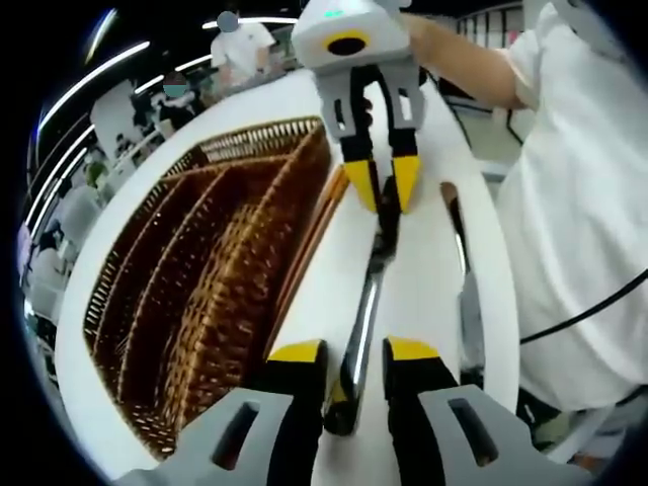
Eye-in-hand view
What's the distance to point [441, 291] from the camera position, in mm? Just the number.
135

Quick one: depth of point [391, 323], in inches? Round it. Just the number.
5

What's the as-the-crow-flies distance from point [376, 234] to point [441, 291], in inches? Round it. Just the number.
3

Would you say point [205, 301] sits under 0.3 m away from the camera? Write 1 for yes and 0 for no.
1

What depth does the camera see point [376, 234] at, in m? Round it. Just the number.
0.17

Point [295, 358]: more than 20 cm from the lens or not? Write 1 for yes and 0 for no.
0

